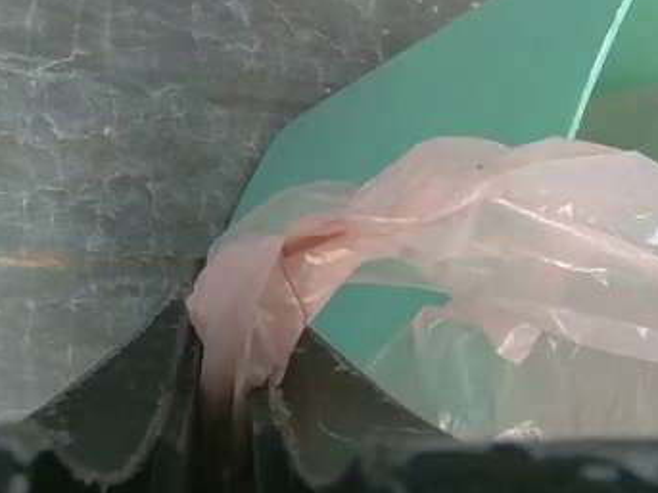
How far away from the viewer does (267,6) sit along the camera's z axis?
410mm

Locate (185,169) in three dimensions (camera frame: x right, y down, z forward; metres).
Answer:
(-0.070, -0.037, 0.390)

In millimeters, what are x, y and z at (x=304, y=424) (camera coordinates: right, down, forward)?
(-3, 17, 81)

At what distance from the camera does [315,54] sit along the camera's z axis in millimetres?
420

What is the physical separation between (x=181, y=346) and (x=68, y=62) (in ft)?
0.985

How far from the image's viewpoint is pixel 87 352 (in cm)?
37.0

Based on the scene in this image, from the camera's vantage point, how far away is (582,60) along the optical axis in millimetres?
159

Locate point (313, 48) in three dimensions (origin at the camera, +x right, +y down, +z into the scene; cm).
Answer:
(-0.9, -10.1, 42.0)

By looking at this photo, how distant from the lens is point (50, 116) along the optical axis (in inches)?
14.32

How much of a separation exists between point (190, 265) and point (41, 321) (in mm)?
73

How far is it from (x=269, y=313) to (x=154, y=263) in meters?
0.283

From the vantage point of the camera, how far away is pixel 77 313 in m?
0.368

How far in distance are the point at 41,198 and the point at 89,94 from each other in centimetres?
5.3

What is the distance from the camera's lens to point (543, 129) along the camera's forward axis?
15.7 cm

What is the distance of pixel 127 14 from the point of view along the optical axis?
0.380 m

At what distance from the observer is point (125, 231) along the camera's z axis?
0.378 meters
